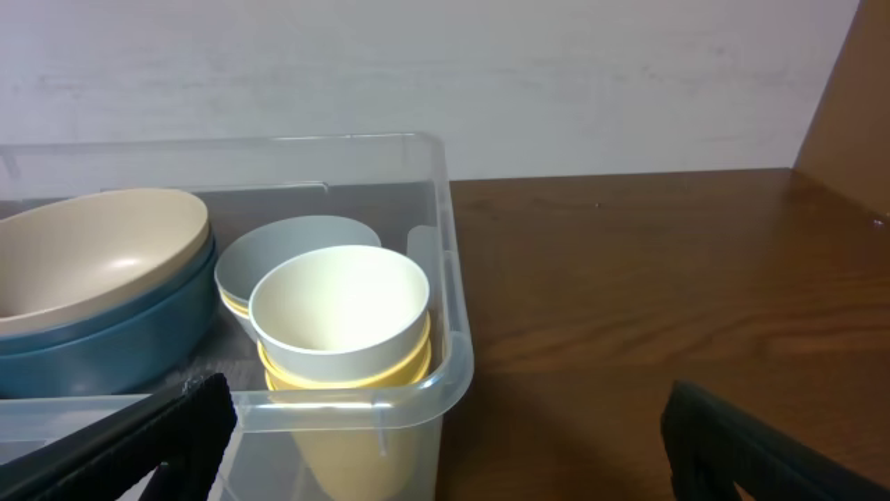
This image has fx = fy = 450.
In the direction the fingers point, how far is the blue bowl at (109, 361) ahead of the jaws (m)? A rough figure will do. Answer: roughly 0.15 m
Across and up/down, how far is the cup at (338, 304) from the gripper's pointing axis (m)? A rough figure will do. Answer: left 0.05 m / down 0.05 m
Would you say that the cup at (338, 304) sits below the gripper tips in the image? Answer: no
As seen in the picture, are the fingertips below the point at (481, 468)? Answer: no
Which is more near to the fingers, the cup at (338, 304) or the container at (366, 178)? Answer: the cup
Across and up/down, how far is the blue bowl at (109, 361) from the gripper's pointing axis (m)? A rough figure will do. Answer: left 0.21 m / down 0.11 m
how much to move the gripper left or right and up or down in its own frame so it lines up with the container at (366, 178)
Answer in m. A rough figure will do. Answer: left 0.06 m / down 0.03 m
